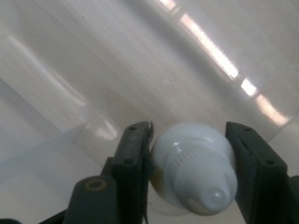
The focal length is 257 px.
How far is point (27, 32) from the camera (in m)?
0.15
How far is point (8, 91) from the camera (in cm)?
16.1
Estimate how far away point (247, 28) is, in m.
0.15
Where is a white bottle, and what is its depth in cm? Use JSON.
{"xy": [193, 166], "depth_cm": 7.6}
